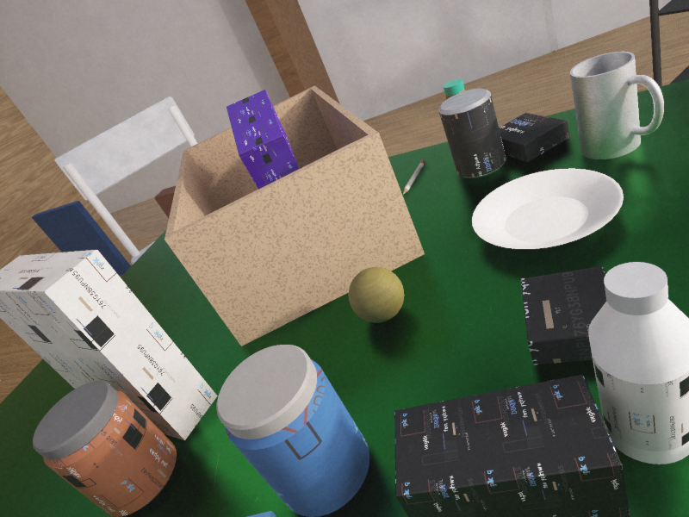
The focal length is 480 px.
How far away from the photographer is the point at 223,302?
1.863 ft

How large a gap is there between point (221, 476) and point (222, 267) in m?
0.220

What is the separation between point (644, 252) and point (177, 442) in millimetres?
513

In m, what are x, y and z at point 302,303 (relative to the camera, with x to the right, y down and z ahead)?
(-0.052, 0.057, 0.595)

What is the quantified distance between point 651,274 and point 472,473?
0.152 metres

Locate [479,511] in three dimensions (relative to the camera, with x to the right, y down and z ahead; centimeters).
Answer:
(8.3, 15.5, 29.3)

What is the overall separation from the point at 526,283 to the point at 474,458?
0.210 m

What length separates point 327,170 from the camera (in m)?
0.525

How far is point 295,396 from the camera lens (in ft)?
1.060

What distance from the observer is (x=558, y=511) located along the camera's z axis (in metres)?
0.286

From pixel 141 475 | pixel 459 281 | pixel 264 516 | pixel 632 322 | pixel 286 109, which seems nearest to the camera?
pixel 632 322

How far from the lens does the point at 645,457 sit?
0.314 meters

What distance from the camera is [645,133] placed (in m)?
0.579

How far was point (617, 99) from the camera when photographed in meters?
0.569

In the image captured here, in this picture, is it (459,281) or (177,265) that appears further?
(177,265)

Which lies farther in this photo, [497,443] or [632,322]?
[497,443]

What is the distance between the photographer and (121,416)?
429 millimetres

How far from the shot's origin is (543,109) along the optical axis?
240.8 cm

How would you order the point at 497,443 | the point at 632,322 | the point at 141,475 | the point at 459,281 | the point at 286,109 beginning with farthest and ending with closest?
the point at 286,109 → the point at 459,281 → the point at 141,475 → the point at 497,443 → the point at 632,322

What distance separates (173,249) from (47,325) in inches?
5.46

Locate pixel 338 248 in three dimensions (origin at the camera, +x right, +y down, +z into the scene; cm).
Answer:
(-0.7, -1.2, 57.2)

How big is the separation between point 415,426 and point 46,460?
1.077 feet
